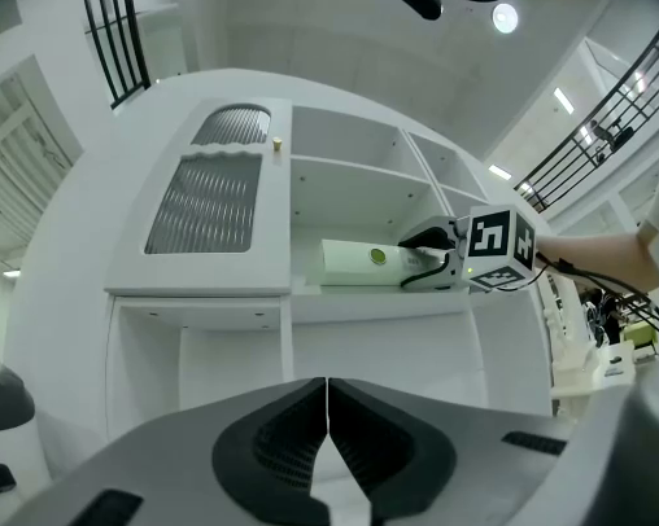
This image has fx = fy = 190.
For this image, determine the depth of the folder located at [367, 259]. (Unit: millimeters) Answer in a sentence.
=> The z-distance from the camera to the folder located at [367, 259] is 291 mm.
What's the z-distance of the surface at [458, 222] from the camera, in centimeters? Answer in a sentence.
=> In this image, the depth of the surface at [458, 222] is roughly 23.6 cm.
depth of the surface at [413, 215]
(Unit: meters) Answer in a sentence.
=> Relative to the camera, the surface at [413, 215] sits at a depth of 0.586 m.
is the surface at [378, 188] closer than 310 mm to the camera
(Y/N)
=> N
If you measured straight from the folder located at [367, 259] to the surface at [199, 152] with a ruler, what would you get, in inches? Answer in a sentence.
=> The distance separating the folder located at [367, 259] and the surface at [199, 152] is roughly 16.3 in.
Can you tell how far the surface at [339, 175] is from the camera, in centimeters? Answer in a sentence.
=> The range from the camera to the surface at [339, 175] is 47.1 cm.
